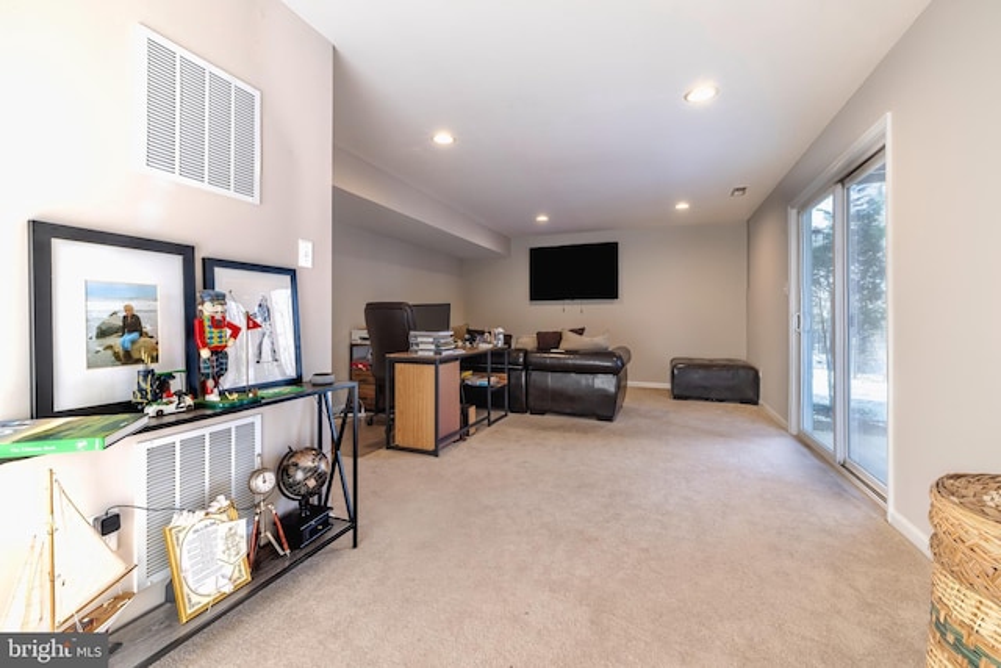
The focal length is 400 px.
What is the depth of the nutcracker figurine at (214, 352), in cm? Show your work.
Endpoints: (225, 293), (203, 396)
True span ≈ 35.0 cm
Span in pixels = √((225 - 203)² + (396 - 293)²) = 105 px
Depth = focal length · true span / span in pixels = 400 · 35.0 / 105 = 133.3 cm
